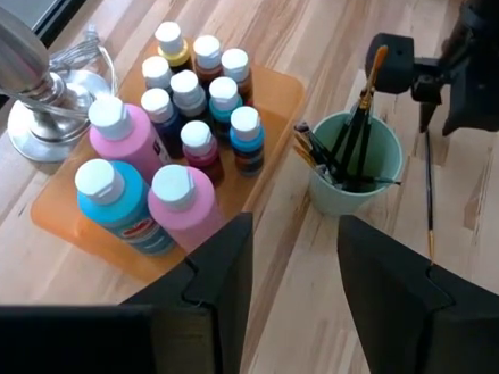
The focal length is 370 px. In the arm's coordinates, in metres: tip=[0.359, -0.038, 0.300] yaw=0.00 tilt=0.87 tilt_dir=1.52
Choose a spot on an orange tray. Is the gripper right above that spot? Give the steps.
Orange tray: at (280, 88)
Where the gripper would land: (256, 337)
Offset right in the picture ≈ 0.023 m
Offset up in the picture ≈ 0.261 m
Picture right, in the arm's axes = (cos(yaw), sin(yaw)) = (cos(0.00), sin(0.00)) = (1.000, 0.000)
Picture up, in the arm's axes = (-sin(yaw), cos(yaw)) = (0.000, 1.000)
Move = offset right * picture right + offset up * picture up = 0.023 * (1.000, 0.000) + 0.261 * (0.000, 1.000) = (0.023, 0.261) m
New position = tip + move = (0.359, -0.038) + (0.023, 0.261) = (0.382, 0.223) m
Distance to move = sqrt(0.023^2 + 0.261^2) = 0.262 m
Lined up (within 0.02 m)? 0.262 >= 0.02, so no
